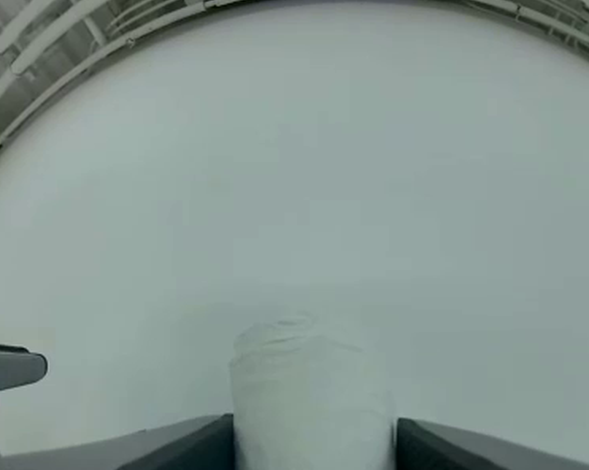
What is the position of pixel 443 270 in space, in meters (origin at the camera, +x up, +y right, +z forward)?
(-0.031, 0.156, 0.223)

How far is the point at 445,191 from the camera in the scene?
270 millimetres

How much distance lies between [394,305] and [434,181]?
0.170 metres

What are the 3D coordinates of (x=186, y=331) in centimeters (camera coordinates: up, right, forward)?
(-10.2, -12.4, 24.3)

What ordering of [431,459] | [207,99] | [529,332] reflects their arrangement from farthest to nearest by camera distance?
[207,99] → [529,332] → [431,459]

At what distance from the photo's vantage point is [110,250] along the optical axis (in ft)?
1.086

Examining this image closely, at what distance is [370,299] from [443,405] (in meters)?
0.128

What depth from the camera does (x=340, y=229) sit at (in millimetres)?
267

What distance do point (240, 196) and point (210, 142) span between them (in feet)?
0.476

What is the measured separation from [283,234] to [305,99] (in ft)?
0.865

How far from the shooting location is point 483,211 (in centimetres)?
24.9

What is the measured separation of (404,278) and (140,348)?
1.035ft

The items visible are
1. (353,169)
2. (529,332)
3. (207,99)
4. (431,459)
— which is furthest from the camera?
(207,99)

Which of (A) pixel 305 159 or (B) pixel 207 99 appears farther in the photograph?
(B) pixel 207 99

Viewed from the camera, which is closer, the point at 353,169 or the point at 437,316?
the point at 437,316

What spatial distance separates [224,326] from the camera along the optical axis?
237mm

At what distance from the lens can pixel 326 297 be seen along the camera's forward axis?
0.761 ft

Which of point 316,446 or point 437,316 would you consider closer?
point 316,446

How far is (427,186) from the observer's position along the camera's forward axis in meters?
0.277

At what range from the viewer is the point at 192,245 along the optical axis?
0.296 meters

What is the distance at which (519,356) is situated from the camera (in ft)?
0.535

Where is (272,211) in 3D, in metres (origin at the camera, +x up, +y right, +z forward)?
(0.028, -0.027, 0.296)

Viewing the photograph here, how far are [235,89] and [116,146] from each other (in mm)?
280
